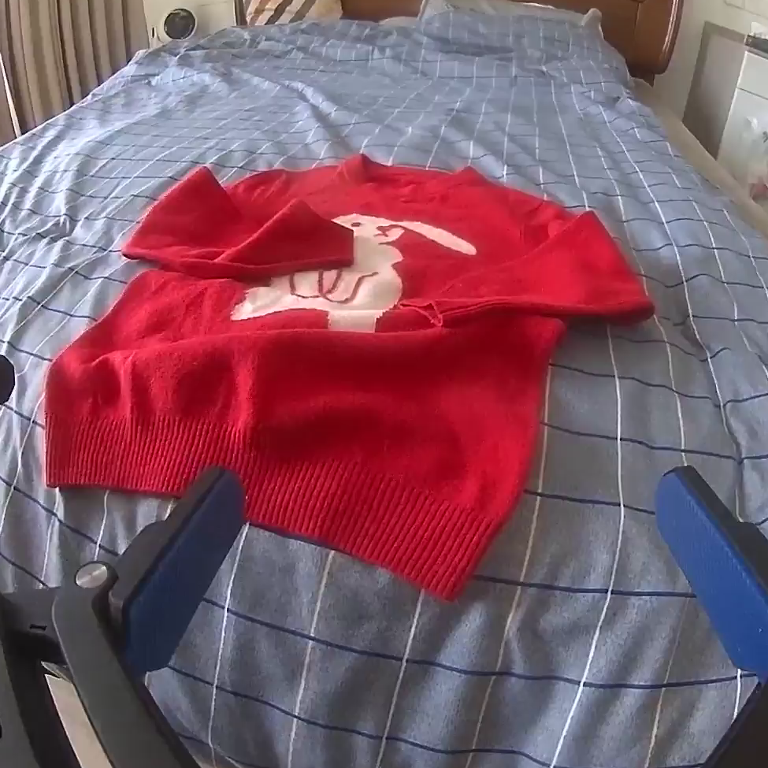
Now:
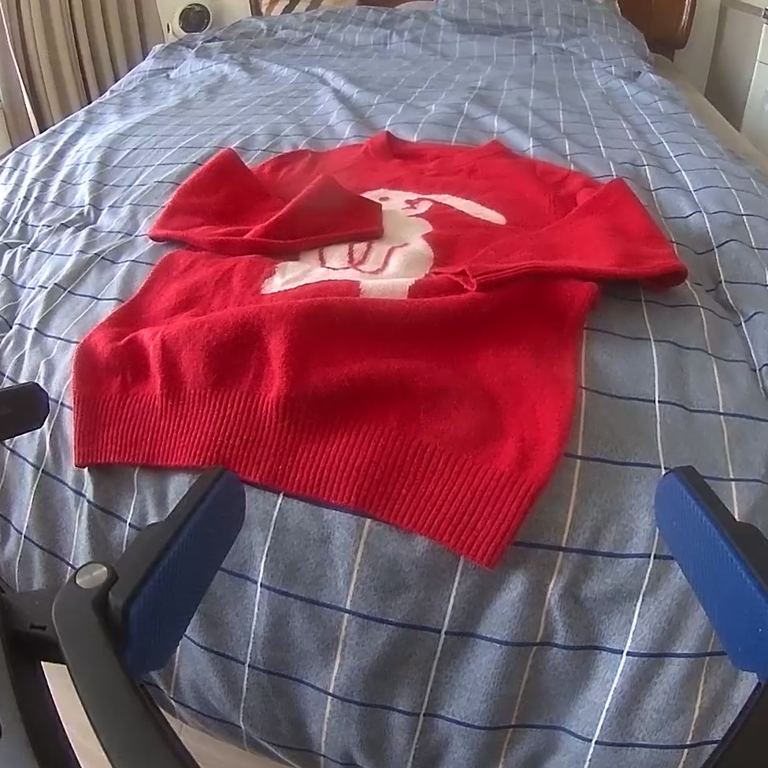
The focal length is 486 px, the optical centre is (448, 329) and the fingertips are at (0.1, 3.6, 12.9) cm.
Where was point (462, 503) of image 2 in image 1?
[423, 537]
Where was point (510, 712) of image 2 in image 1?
[470, 737]
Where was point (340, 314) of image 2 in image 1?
[308, 346]
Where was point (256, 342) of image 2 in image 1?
[225, 371]
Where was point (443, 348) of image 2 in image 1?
[409, 383]
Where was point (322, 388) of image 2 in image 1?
[288, 421]
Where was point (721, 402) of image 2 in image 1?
[684, 440]
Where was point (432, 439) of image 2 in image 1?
[396, 474]
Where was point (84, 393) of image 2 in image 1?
[56, 414]
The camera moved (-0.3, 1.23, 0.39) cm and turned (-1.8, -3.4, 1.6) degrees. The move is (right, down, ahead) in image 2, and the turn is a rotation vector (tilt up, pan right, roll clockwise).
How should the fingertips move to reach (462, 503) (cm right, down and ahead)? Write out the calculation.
Same point in image 1: (423, 537)
Lens distortion: too large to triangulate
Depth ≈ 22.4 cm
Right of the camera ≈ 0.7 cm
Down from the camera ≈ 8.4 cm
From the fingertips = (right, down, depth) - fingertips = (0.7, 8.4, 22.4) - (0.1, 3.6, 12.9) = (0.6, 4.8, 9.5) cm
Between the fingers? no
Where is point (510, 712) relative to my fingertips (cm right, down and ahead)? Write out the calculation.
Same point in image 1: (470, 737)
Lens distortion: too large to triangulate
Depth ≈ 18.7 cm
Right of the camera ≈ 3.1 cm
Down from the camera ≈ 19.3 cm
From the fingertips = (right, down, depth) - fingertips = (3.1, 19.3, 18.7) - (0.1, 3.6, 12.9) = (3.0, 15.7, 5.8) cm
Between the fingers? no
